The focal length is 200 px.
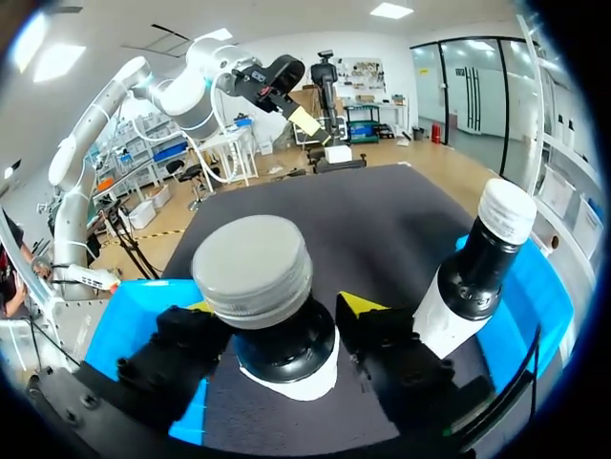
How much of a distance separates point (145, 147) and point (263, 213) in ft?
15.153

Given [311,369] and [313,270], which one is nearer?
[311,369]

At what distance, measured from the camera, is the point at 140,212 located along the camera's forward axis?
211.7cm

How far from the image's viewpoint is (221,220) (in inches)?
18.47

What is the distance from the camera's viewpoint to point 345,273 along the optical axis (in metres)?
0.292

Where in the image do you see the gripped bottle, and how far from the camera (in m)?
(253,273), 0.062 m

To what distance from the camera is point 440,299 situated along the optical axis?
0.105 meters

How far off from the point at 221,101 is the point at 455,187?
431.7 centimetres

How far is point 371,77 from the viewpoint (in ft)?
10.751

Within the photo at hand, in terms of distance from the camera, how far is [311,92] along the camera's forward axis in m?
3.263

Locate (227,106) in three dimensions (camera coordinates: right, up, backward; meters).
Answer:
(-1.371, 2.409, -3.489)

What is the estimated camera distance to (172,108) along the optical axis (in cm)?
30.2

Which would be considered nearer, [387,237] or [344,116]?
[387,237]

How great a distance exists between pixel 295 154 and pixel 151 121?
3.177 metres

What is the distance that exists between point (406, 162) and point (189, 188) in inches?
134.77

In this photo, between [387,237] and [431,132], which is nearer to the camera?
[387,237]

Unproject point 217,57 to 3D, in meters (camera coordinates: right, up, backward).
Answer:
(-0.148, 0.318, -0.267)

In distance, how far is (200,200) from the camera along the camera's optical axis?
2.465 metres
